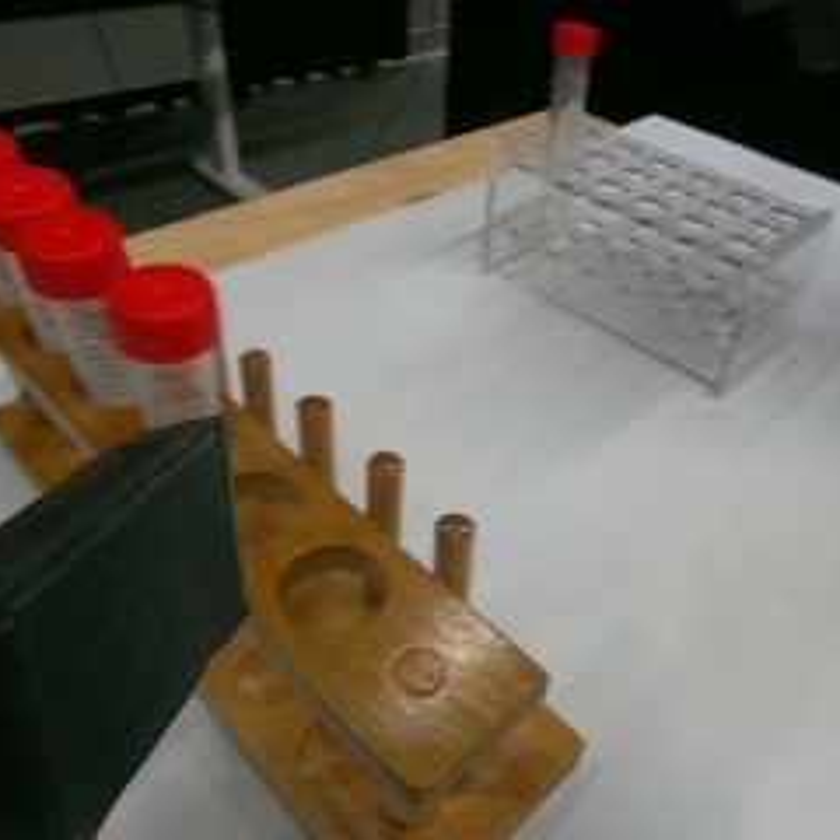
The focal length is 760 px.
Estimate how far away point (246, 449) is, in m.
0.185
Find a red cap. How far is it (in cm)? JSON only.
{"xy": [162, 306], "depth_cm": 15.1}
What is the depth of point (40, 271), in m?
0.158
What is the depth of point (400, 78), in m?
2.516
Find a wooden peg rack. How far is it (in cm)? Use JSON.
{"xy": [369, 691], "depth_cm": 14.1}
